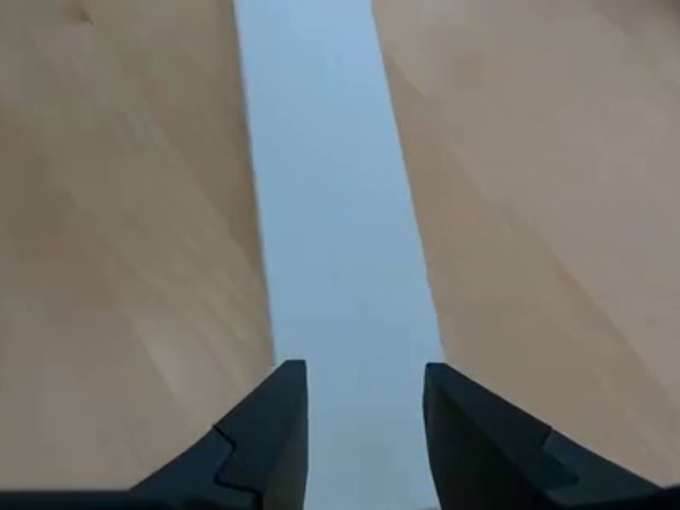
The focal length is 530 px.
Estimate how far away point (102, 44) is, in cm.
21.6
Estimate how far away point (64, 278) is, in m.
0.184
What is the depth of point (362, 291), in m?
0.182
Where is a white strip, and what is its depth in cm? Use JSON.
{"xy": [350, 301], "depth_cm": 18.1}
